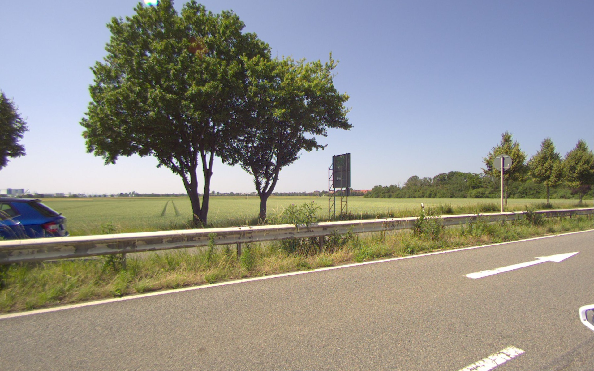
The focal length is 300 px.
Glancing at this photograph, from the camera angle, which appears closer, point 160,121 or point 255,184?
point 160,121

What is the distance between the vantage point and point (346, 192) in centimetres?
2095

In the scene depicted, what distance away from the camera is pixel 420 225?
27.6 feet

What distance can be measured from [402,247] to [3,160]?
19.3 metres

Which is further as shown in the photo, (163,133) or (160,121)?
(163,133)

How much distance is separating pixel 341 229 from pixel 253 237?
221 cm

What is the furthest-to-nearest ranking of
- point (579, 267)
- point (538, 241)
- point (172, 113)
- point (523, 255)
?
point (172, 113), point (538, 241), point (523, 255), point (579, 267)

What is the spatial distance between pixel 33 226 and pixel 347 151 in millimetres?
17473

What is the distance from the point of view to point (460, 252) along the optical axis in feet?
23.9

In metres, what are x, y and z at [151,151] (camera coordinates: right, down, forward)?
(-9.50, -2.23, 19.61)

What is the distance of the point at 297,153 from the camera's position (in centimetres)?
2071

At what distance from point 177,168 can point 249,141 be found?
4631 millimetres

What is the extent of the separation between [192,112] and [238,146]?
430cm

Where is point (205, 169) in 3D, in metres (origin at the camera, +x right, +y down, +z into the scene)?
(-6.21, -1.17, 20.26)

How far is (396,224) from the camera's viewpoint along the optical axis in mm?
8190

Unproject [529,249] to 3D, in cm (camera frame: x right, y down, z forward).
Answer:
(575, 149, 762)

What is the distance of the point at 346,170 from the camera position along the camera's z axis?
20.9 metres

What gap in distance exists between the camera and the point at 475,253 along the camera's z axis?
7.12 metres

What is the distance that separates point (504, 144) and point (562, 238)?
36512mm

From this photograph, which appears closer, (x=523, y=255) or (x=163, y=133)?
(x=523, y=255)

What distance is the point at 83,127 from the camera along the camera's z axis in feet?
51.3

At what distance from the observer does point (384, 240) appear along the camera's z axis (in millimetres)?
7304

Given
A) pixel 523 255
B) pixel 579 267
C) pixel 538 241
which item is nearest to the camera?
pixel 579 267
